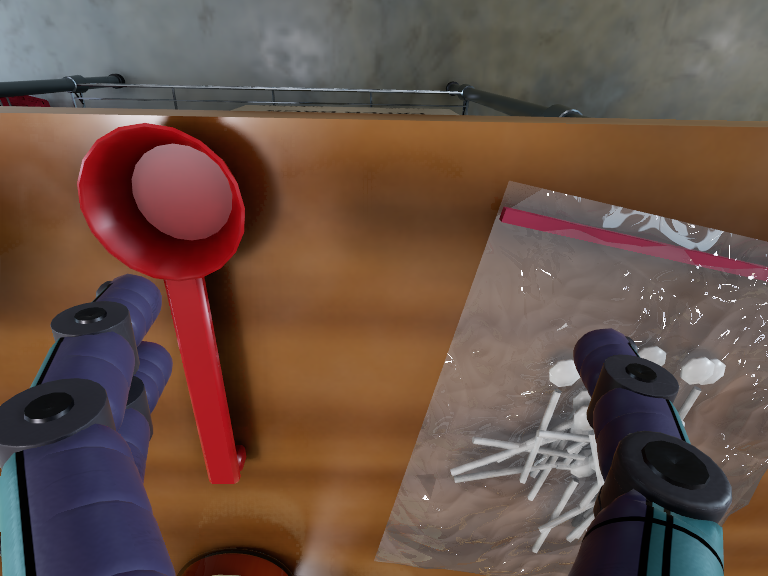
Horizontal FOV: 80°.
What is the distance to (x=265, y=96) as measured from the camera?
3.606ft

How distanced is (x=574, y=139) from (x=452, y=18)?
1.044 meters

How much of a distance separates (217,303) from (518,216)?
0.414ft

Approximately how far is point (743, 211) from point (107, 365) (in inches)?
8.64

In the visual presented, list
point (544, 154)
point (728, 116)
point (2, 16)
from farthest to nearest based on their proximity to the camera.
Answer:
point (728, 116) → point (2, 16) → point (544, 154)

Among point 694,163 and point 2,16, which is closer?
point 694,163

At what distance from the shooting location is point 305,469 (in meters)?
0.235

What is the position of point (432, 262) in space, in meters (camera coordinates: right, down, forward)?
(0.020, -0.010, 0.185)

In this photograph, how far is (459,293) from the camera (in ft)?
0.630

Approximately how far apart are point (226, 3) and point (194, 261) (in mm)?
1088

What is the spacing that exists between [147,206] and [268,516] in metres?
0.178

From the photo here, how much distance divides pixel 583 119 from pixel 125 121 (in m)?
0.169

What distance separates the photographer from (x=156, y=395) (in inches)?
3.38

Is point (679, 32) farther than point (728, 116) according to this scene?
No

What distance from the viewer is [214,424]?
0.644 ft

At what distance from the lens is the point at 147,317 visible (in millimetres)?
81

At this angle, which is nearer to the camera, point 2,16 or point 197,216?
point 197,216

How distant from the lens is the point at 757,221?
0.597ft

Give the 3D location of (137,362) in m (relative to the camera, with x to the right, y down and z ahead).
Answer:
(-0.042, 0.013, 0.077)

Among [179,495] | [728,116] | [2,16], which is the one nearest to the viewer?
[179,495]

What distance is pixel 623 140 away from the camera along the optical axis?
16.6 centimetres

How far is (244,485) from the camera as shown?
239 millimetres

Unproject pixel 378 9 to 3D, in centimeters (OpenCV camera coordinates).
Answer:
(-1.2, -63.0, 102.7)
